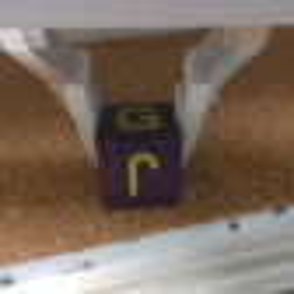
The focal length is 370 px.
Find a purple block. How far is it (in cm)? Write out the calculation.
Pixel: (138, 145)
Opposite edges: (99, 154), (180, 154)
Span in pixels = 180 - 99 = 81 px
Physical span ≈ 3.5 cm
Depth = focal length · physical span / span in pixels = 370 · 3.5 / 81 = 16.0 cm
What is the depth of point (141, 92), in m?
0.28
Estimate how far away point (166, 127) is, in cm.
16.0
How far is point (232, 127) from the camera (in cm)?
22.1
